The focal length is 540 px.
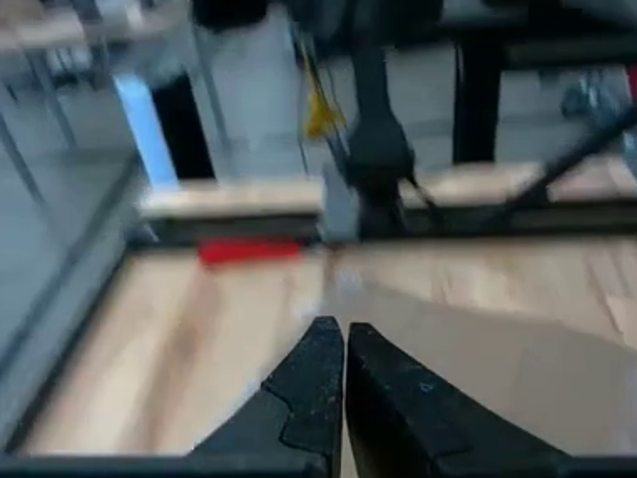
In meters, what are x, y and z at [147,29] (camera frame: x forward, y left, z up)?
(2.288, 0.731, 0.898)

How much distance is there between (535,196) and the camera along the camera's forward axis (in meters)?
0.699

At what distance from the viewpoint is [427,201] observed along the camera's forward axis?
0.773 meters

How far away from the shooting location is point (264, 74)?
12.584ft

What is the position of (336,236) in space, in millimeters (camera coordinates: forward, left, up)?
(750, -24, 3)

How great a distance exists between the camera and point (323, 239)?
0.756 meters

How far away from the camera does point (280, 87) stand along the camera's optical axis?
361.0 centimetres

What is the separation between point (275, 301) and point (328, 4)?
1.559 feet

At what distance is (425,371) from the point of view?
80 mm

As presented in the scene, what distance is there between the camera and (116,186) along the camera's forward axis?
280.6cm

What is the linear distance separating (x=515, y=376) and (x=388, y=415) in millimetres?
524

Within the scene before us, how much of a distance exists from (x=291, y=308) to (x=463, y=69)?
709 mm

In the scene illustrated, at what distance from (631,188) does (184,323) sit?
2.070 feet

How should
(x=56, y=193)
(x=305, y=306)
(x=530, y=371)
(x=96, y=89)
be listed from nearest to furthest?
(x=530, y=371) → (x=305, y=306) → (x=56, y=193) → (x=96, y=89)

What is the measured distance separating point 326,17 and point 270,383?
8.55 inches

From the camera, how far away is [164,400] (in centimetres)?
57.8

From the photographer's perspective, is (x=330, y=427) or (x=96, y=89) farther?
(x=96, y=89)

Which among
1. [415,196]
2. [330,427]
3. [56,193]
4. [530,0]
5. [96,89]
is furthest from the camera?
[96,89]

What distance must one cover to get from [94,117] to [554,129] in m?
2.821

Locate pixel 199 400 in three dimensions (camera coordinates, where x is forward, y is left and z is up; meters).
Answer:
(0.573, 0.128, -0.173)

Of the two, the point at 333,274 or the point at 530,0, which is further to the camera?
the point at 333,274

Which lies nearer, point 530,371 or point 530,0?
point 530,0

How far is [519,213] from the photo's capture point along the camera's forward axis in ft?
2.442
